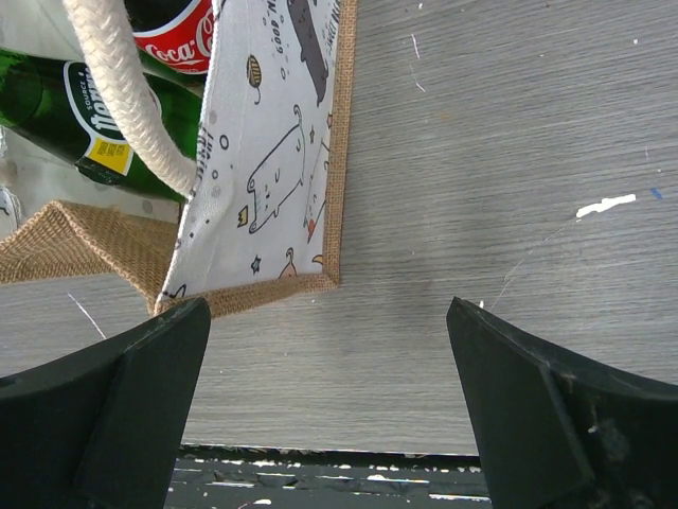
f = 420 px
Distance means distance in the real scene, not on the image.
Prompt: Pixel (593, 309) and pixel (107, 459): distance?
Response: 0.259 metres

Prompt: For the log: distance between pixel (549, 475) and pixel (572, 320)?
Response: 0.197 metres

Prompt: Find the distance between pixel (227, 405) and the camera.
Response: 0.319 metres

